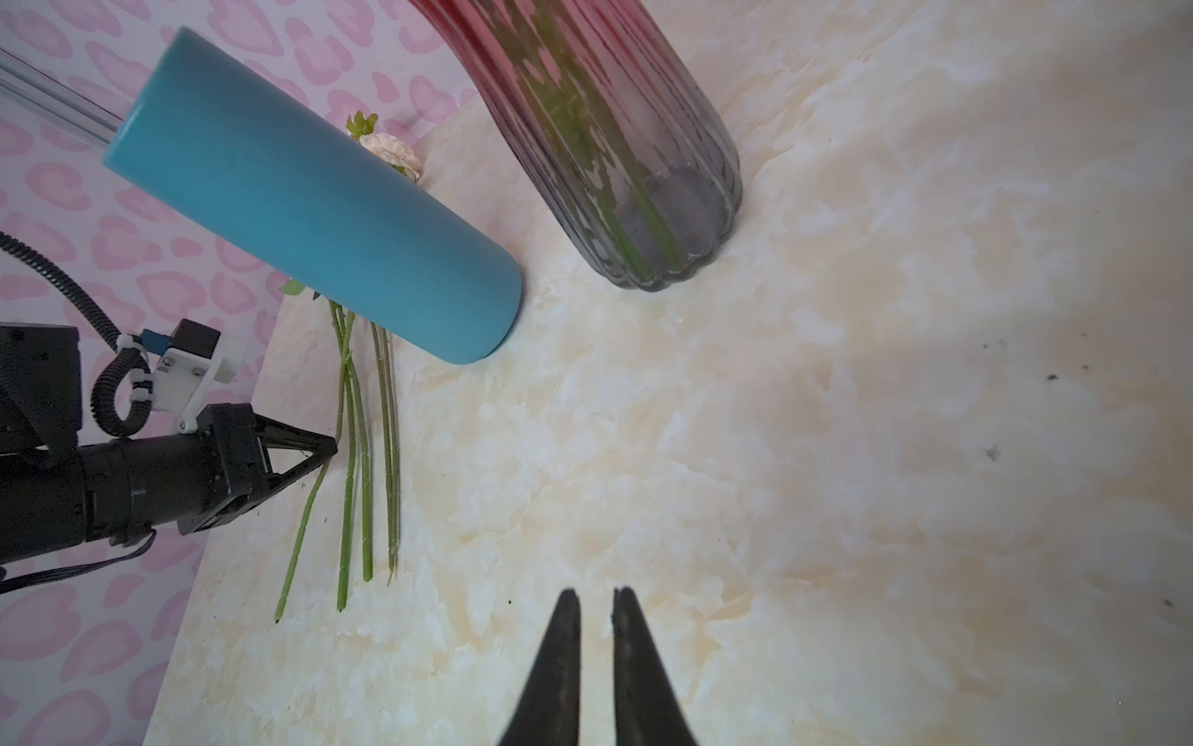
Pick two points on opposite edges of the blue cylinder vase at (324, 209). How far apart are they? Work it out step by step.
True size ≈ 7.9 cm
Edge pixels: (285, 272), (364, 148)
Apparent size = sqrt((364 - 285)^2 + (272 - 148)^2) = 147 px
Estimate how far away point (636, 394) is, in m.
0.250
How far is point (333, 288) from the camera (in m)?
0.252
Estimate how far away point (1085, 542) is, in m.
0.137
